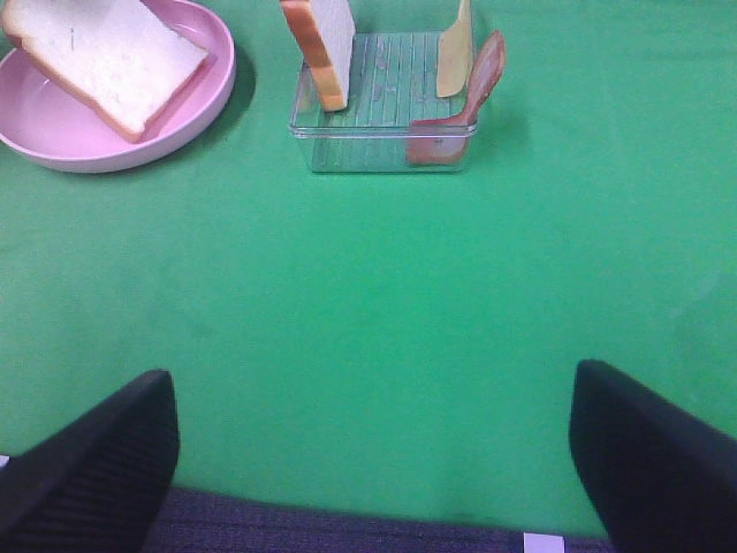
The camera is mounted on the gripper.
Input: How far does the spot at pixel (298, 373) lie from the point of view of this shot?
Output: 35 centimetres
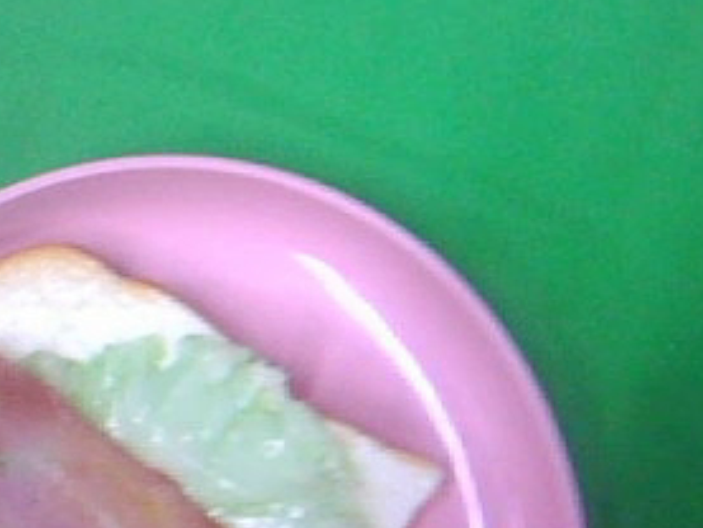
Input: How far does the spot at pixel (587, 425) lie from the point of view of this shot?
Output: 34 centimetres
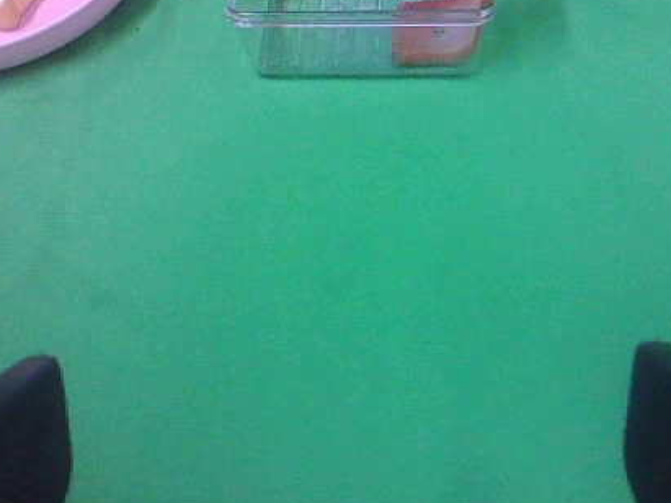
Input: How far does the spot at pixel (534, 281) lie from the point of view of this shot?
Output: 36 centimetres
